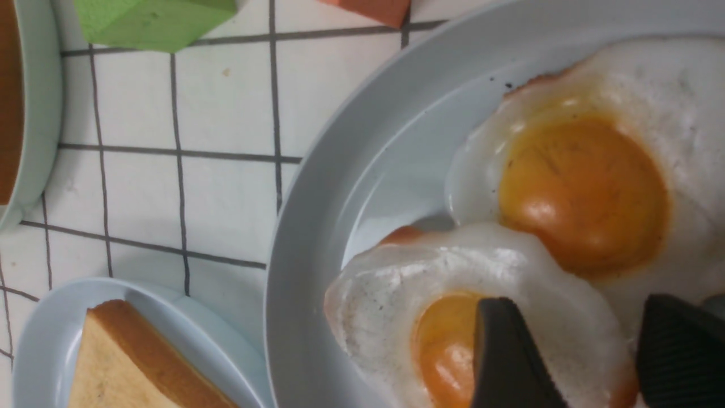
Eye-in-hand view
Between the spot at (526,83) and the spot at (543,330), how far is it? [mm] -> 63 millimetres.
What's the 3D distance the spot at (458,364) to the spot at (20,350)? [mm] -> 221 millimetres.
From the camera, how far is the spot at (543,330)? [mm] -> 126 millimetres.
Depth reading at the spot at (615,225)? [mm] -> 120 millimetres.
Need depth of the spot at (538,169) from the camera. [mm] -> 130 millimetres.
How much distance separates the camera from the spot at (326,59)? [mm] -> 168 millimetres.
